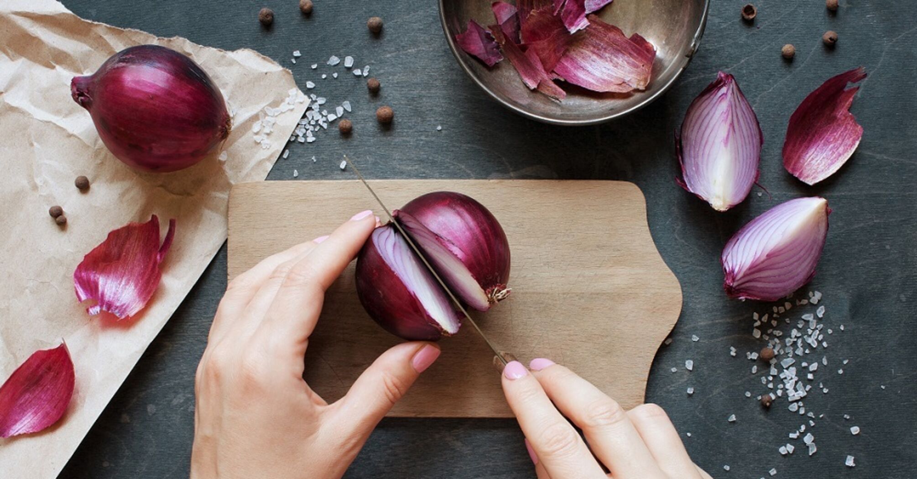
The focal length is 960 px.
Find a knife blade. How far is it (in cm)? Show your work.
Location: (432, 271)
Opposite edges: (344, 155), (505, 364)
Size in pixels = √((505 - 344)² + (364 - 155)²) = 264 px
Physical size ≈ 12.7 cm
Distance from the camera = focal length × physical size / size in pixels = 960 × 12.7 / 264 = 46.2 cm
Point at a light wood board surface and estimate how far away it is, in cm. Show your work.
Location: (544, 312)
Opposite edges: (228, 261), (679, 304)
Size in pixels = √((679 - 228)² + (304 - 261)²) = 453 px
Physical size ≈ 23.1 cm
Distance from the camera = focal length × physical size / size in pixels = 960 × 23.1 / 453 = 49.0 cm
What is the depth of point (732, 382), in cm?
49.7
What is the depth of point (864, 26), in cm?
50.4
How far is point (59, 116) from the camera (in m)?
0.49
